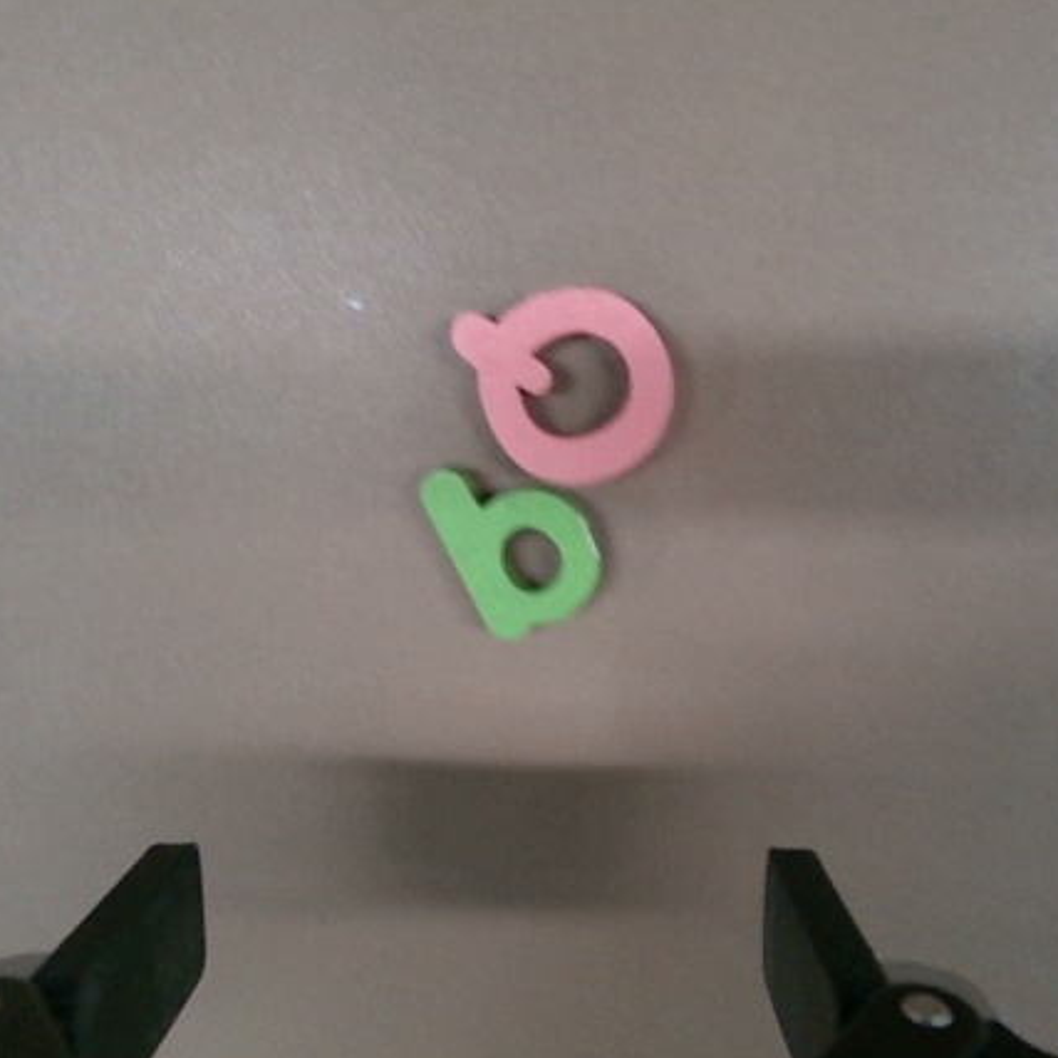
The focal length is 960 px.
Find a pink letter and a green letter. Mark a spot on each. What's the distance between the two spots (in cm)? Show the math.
Pink letter: at (499, 348), depth ≈ 16.2 cm
Green letter: at (476, 529), depth ≈ 16.9 cm
Gap across the image ≈ 3.1 cm
Depth gap = 16.9 − 16.2 = 0.7 cm
Total distance = √(gap across the image² + depth gap²) = √(3.1² + 0.7²) = 3.2 cm
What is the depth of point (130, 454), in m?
0.18
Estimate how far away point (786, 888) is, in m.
0.14
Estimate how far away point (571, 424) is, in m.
0.17
